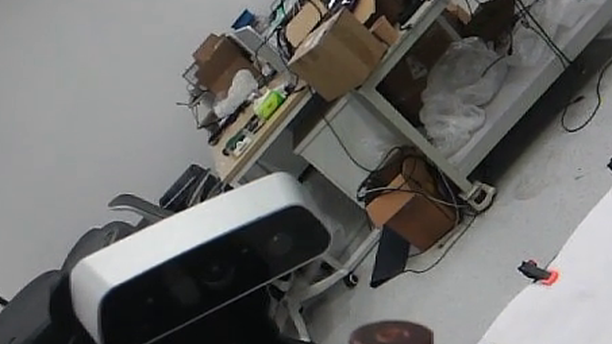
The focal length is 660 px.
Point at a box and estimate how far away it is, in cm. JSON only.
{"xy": [339, 55], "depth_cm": 207.0}
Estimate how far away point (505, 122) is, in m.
2.294
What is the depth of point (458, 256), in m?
2.266
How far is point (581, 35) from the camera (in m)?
2.234
